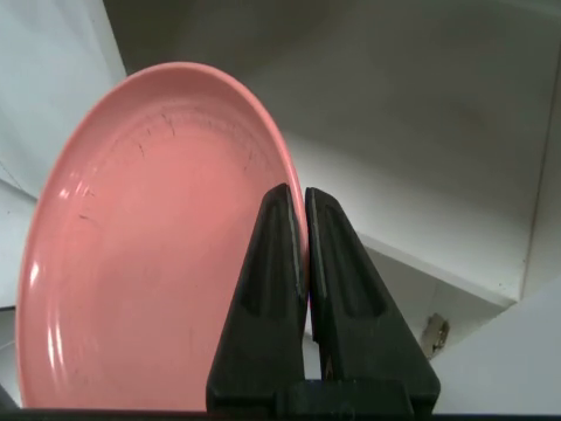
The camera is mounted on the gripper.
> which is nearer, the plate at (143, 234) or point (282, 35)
The plate at (143, 234).
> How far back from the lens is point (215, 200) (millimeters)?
Approx. 158 millimeters.
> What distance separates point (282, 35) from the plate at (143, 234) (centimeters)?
Approx. 46.4 centimeters.
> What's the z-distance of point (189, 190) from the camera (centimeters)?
Approx. 16.6 centimeters.
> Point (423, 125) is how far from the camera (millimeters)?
Approx. 455 millimeters.
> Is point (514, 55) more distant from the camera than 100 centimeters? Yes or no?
No.
